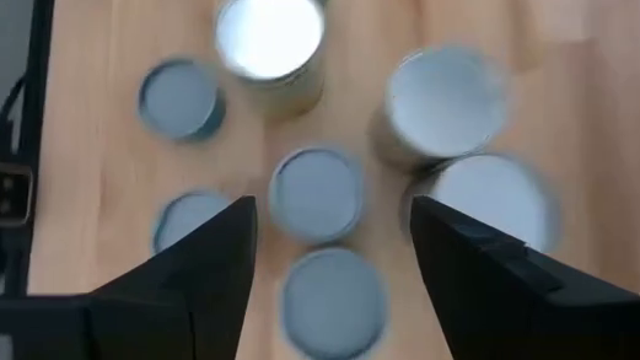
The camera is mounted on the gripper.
Need the vertical delta between the gripper's pointing axis and the wider white-topped cans in end-effector coordinates. Report lengths in millimetres. A rough figure will do. -> 34 up
how far do the fingers have to go forward to get to the wider white-topped cans
Report lengths in millimetres. A rough figure will do. -> 154
How far forward of the tool tip is the smaller blue-grey topped can, along the tool axis, in millimetres? A rough figure will do. -> 143
Estimate how far the wider white-topped cans sits to the left or right of the gripper tips. Report lengths in millimetres. A rough figure will do. -> 31 to the left
what's the side-to-side gap from the fingers to the smaller blue-grey topped can
Report lengths in millimetres. A rough figure will do. -> 2 to the left
